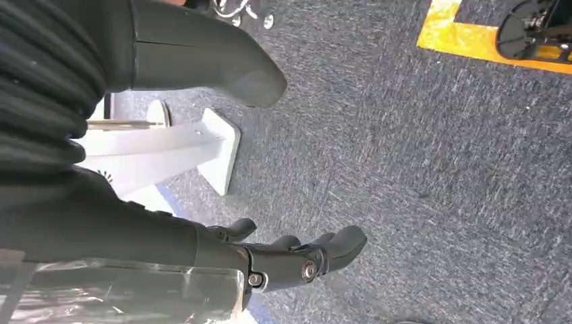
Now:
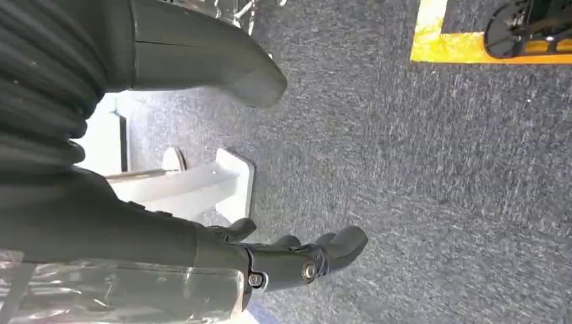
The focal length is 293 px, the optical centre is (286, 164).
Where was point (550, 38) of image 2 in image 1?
[564, 46]
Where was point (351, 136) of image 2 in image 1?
[343, 116]
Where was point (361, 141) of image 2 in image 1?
[352, 123]
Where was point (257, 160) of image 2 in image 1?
[244, 126]
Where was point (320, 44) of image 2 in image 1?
[325, 13]
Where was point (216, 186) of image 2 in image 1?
[200, 147]
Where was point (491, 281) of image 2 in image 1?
[454, 276]
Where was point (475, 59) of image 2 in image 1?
[483, 55]
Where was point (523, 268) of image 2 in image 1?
[486, 269]
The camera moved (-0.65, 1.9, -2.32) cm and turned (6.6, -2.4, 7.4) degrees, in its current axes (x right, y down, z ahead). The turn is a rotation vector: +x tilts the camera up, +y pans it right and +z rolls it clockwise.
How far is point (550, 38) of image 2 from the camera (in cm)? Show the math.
In image 1: (564, 46)
Lens distortion: small
With the camera's turn undone = (564, 46) rotated by (-6.6, 2.4, -7.4) degrees = (559, 45)
Disparity in x = 559 - 550 = 9 px, too small to triangulate
Depth by eye ≈ 48.3 cm
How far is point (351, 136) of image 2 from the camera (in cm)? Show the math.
In image 1: (343, 116)
Lens distortion: small
With the camera's turn undone = (343, 116) rotated by (-6.6, 2.4, -7.4) degrees = (350, 142)
Disparity in y = 142 - 136 = 6 px, too small to triangulate
Depth by eye ≈ 85.8 cm
